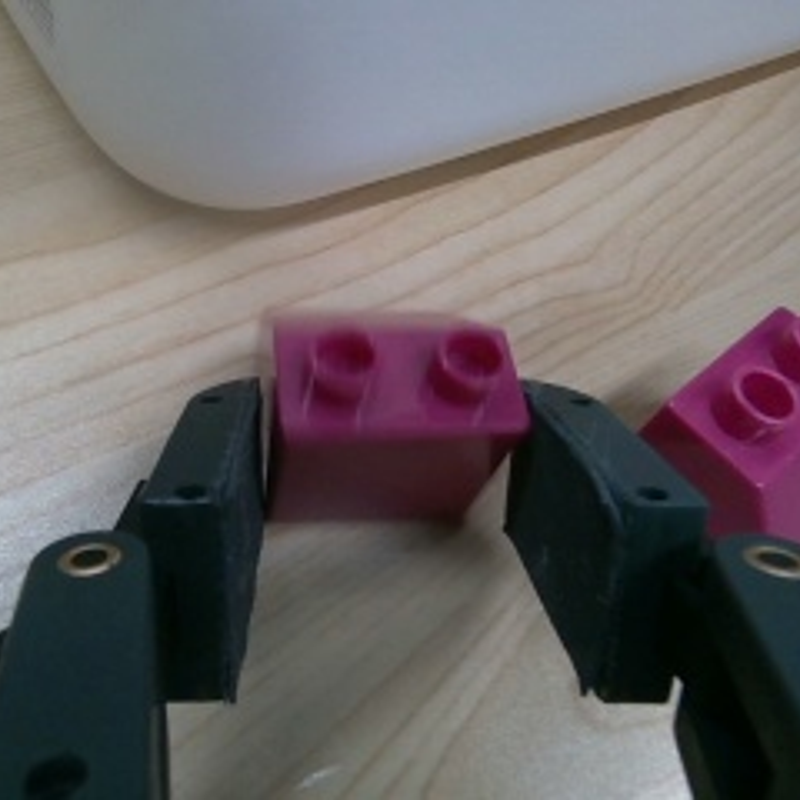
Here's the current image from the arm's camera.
### Measure the width of the magenta brick near <398, 408> from the image. Give it in centimeters. Answer in a sentence.
The breadth of the magenta brick near <398, 408> is about 3 centimeters.

### What's the straight distance from the magenta studded block near <765, 428> over to the magenta brick near <398, 408>, in centimeters? Answer in a sentence.
The distance from the magenta studded block near <765, 428> to the magenta brick near <398, 408> is 5 centimeters.

